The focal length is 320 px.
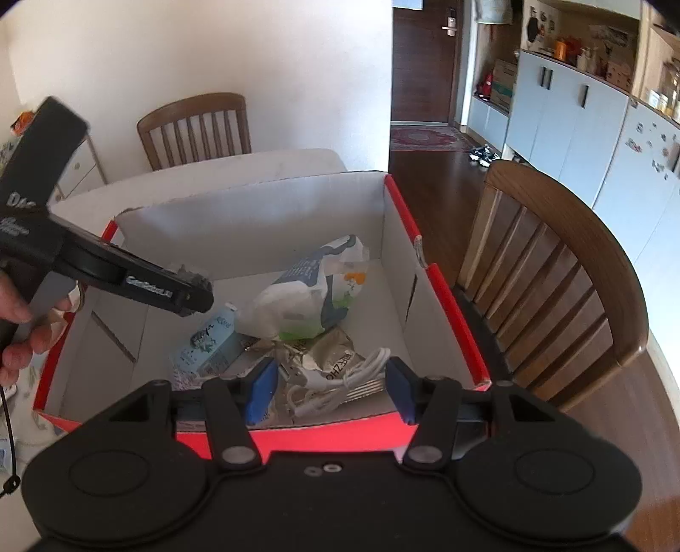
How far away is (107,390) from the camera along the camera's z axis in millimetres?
212

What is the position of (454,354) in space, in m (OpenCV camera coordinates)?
(0.069, 0.036, 0.170)

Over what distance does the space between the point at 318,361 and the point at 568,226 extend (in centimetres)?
46.0

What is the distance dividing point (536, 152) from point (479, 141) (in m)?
0.790

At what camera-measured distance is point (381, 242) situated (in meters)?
0.329

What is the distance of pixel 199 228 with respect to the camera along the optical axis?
287 mm

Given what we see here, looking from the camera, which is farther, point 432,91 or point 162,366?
point 432,91

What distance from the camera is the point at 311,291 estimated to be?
0.210 m

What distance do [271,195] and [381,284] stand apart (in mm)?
141

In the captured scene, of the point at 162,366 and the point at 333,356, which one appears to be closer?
the point at 333,356

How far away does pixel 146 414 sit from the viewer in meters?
0.074

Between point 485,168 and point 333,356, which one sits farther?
point 485,168

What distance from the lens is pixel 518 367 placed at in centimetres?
55.5

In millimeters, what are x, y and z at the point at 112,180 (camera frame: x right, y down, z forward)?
(-1009, -504, 1116)

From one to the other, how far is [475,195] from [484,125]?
0.968 meters

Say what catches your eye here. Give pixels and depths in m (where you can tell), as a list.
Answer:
- table (233,172): 0.519 m
- box (453,322): 0.170 m
- small blue-labelled pack (213,344): 0.246 m
- coiled white USB cable (340,382)
- crinkled foil packet (332,357): 0.235 m

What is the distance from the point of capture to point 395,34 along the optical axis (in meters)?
1.984

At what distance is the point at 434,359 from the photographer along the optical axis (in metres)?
0.208
